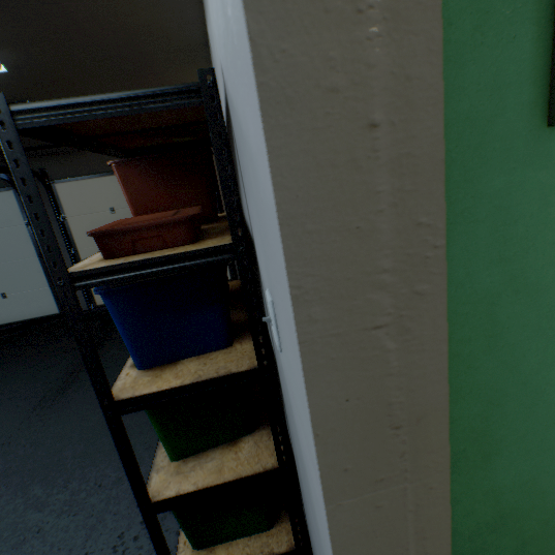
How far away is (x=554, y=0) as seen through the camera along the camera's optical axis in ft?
1.96

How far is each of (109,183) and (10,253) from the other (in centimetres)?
189

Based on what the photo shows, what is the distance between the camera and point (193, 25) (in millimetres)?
1673

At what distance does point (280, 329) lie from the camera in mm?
667

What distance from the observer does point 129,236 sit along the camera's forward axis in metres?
1.14

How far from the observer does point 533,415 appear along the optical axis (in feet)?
2.89

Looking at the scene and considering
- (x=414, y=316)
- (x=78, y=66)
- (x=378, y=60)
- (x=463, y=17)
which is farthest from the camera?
(x=78, y=66)

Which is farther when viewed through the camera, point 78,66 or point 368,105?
point 78,66

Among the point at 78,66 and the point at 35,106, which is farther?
the point at 78,66

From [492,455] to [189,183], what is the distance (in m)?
1.60

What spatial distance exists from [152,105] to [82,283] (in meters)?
0.57

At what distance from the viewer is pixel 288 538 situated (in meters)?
1.54

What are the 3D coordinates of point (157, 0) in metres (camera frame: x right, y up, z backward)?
(-0.51, 1.18, -1.41)

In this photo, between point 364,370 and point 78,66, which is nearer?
point 364,370

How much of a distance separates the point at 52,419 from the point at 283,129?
3.51 m

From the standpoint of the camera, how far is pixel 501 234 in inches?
28.2

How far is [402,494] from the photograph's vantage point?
502mm

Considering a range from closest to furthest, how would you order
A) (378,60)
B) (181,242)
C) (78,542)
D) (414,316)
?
(378,60), (414,316), (181,242), (78,542)

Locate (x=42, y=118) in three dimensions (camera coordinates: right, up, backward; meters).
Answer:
(-0.63, 0.43, -0.92)

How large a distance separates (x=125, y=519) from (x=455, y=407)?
6.44 ft

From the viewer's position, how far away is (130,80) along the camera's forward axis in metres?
2.33

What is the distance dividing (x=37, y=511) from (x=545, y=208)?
289 cm

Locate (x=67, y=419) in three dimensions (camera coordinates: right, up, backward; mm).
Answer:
(-1768, -1196, -2895)
